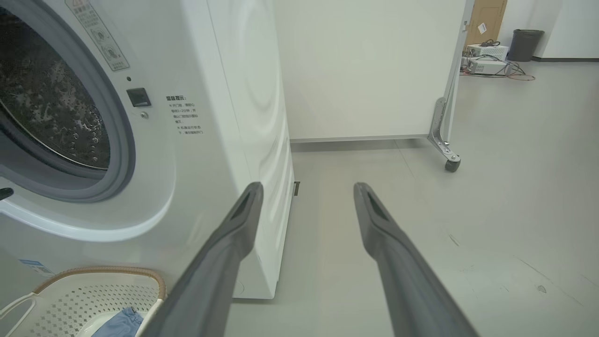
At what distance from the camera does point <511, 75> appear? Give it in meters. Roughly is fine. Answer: It's 2.11 meters away.
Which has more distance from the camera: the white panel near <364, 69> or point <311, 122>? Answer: Point <311, 122>, I'd say.
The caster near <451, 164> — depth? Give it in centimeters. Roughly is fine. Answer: Around 87 centimeters.
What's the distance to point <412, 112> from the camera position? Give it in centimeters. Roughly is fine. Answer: 93 centimeters.
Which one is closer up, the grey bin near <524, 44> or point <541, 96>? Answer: Point <541, 96>, it seems.
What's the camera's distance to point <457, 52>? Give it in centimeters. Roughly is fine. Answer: Roughly 80 centimeters from the viewpoint.
